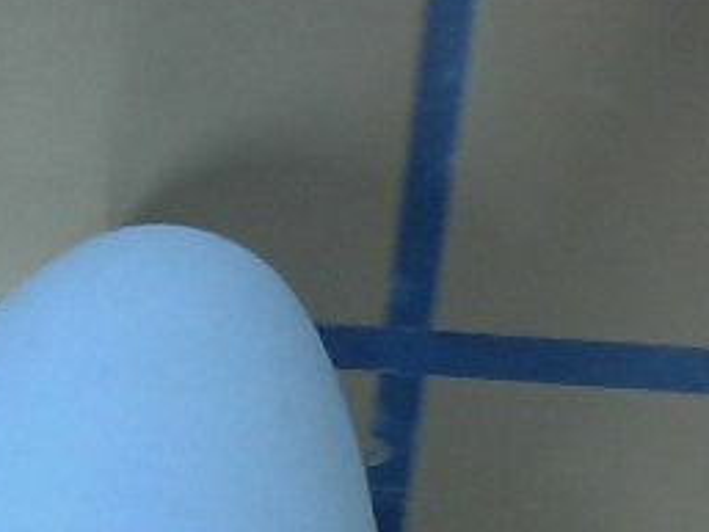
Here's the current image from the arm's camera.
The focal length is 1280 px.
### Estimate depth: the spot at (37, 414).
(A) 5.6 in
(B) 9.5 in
(A) 5.6 in

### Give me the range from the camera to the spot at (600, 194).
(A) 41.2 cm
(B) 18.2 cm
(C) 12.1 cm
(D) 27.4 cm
(D) 27.4 cm

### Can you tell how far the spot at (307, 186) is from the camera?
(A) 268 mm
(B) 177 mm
(A) 268 mm

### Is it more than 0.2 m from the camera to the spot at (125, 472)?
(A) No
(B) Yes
(A) No

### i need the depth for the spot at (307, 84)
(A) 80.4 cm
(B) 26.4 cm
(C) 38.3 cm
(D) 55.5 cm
(B) 26.4 cm

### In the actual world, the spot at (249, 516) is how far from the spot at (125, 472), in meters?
0.014 m

